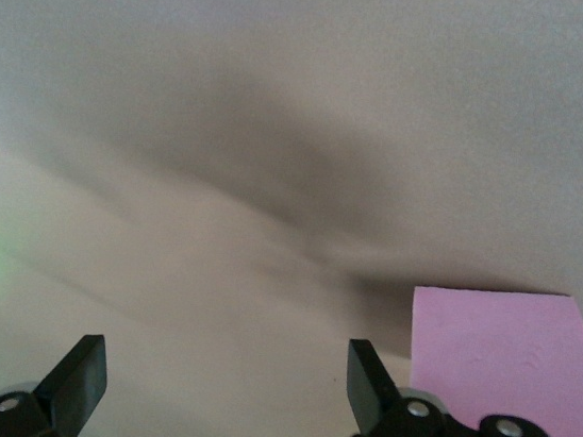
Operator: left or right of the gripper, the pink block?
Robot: right
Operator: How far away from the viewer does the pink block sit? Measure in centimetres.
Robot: 14.5
